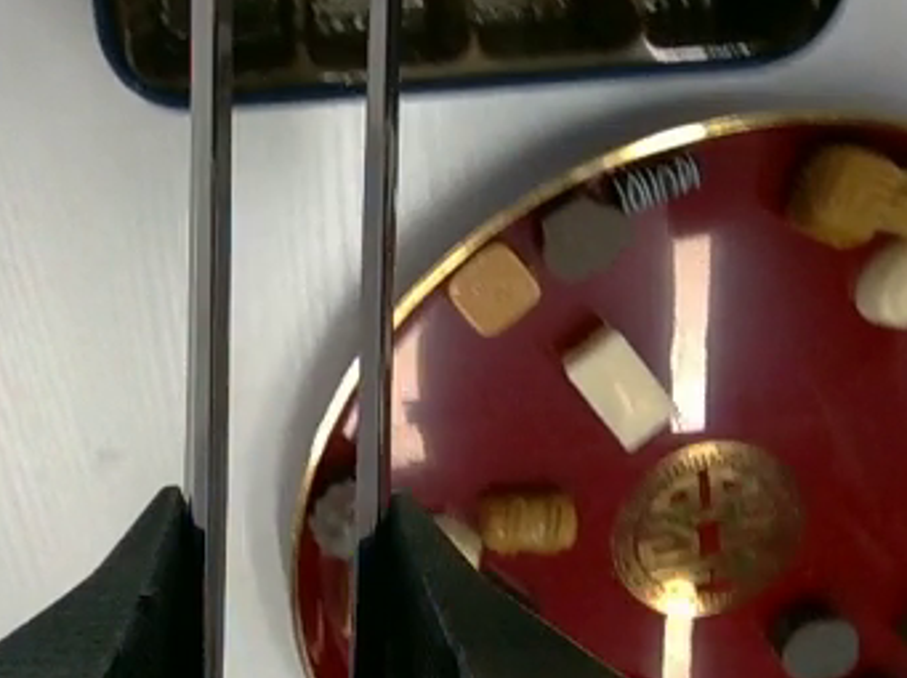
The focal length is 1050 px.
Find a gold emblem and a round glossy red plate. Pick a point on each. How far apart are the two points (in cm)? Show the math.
Gold emblem: pixel (711, 525), depth: about 37.2 cm
Round glossy red plate: pixel (841, 471), depth: about 36.5 cm
Gap in the image plane: about 4.8 cm
Depth gap = 37.2 - 36.5 = 0.7 cm
Straight-line distance = sqrt(gap in the image plane^2 + depth gap^2) = sqrt(4.8^2 + 0.7^2) = 4.9 cm
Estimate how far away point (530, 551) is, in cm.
35.9
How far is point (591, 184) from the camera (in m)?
0.312
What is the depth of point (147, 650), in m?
0.093
